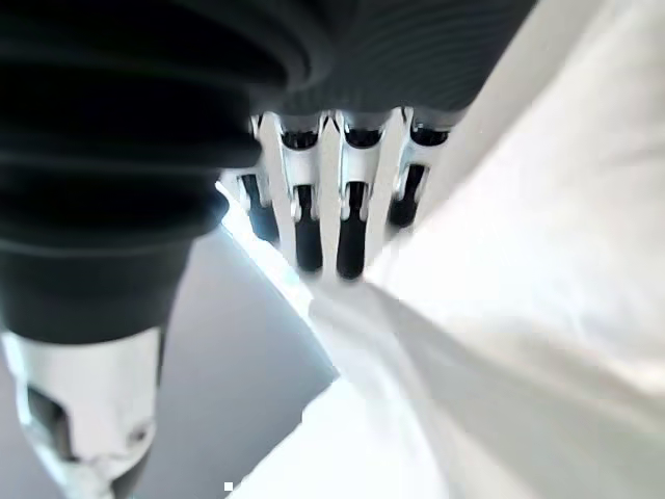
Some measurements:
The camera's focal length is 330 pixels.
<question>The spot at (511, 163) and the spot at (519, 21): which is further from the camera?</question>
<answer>Of the spot at (511, 163) and the spot at (519, 21), the one farther from the camera is the spot at (511, 163).</answer>
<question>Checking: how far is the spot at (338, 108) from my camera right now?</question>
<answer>From where the picture was taken, the spot at (338, 108) is about 86 millimeters away.</answer>
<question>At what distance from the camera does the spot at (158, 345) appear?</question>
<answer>In camera coordinates, the spot at (158, 345) has a depth of 89 millimeters.</answer>
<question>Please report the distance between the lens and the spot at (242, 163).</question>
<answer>The spot at (242, 163) appears at a camera distance of 65 millimeters.</answer>
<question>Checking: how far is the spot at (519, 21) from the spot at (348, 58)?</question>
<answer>The distance separating the spot at (519, 21) and the spot at (348, 58) is roughly 35 millimeters.</answer>
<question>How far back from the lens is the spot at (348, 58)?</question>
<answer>The camera is separated from the spot at (348, 58) by 68 millimeters.</answer>
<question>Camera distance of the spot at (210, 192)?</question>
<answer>By my estimate, the spot at (210, 192) is 65 millimeters from the camera.</answer>
